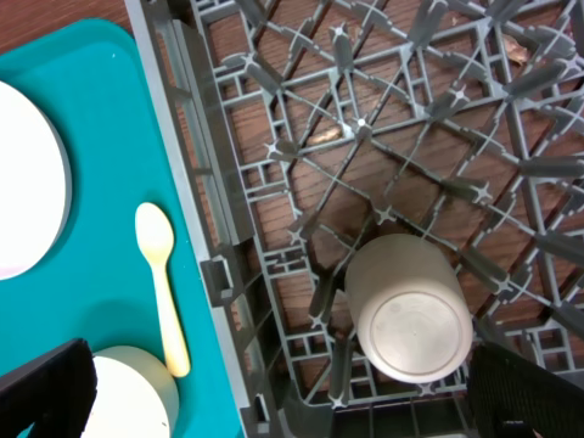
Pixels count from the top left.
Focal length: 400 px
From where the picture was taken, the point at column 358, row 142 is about 294 millimetres away.
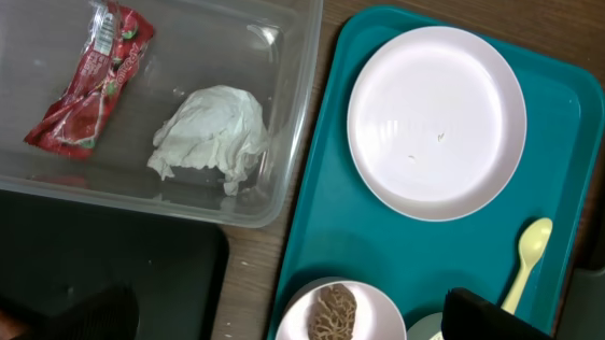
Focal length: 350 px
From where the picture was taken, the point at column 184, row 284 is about 324 millimetres away.
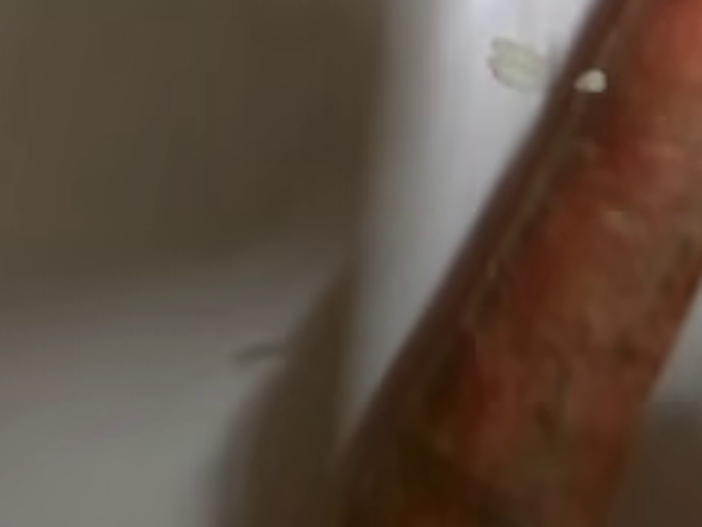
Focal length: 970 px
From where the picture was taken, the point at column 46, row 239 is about 112 millimetres away.
